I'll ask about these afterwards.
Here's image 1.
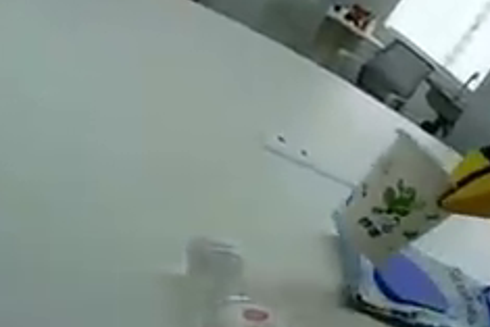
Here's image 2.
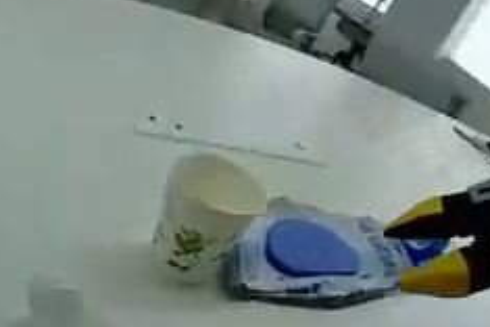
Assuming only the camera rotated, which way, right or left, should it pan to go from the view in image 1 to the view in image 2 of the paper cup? right
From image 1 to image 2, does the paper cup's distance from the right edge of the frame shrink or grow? grow
